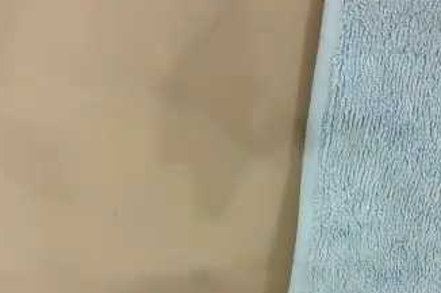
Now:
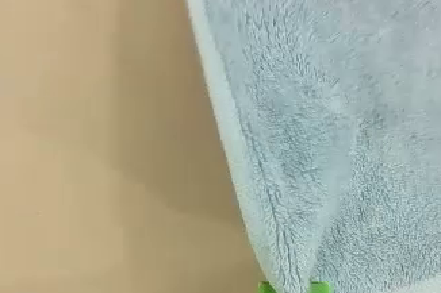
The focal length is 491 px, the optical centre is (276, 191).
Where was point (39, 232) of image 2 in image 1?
[112, 236]
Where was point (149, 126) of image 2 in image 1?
[272, 136]
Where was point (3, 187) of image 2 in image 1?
[76, 177]
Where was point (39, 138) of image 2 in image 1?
[135, 128]
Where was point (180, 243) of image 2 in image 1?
[278, 268]
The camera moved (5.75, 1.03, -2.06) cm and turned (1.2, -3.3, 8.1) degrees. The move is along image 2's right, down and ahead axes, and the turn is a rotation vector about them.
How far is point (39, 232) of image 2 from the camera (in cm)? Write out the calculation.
In image 1: (112, 236)
Lens distortion: too large to triangulate
Depth by eye ≈ 20.2 cm
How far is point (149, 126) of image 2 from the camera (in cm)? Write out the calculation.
In image 1: (272, 136)
Lens distortion: small
With the camera's turn undone = (272, 136) rotated by (-1.2, 3.3, -8.1) degrees = (293, 145)
Shift in x = 293 − 149 = 144 px
Pixels from centre = 293 − 276 = 17 px
Depth = (focal length × move right − pixels from centre × move ahead) / shift = (491 × 5.75 − 17 × (-2.06)) / 144 = (2823.25 − (-35.02)) / 144 = 2858.27 / 144 = 19.8 cm
